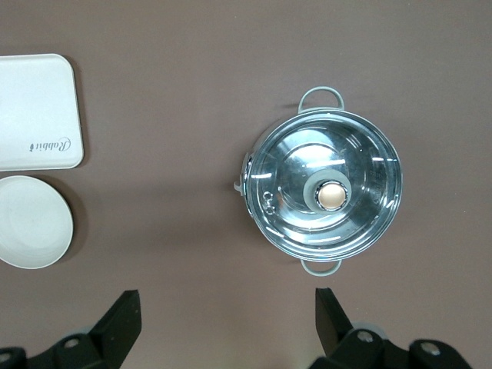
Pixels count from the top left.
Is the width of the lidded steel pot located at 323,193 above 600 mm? no
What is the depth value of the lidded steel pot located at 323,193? approx. 41.5 cm
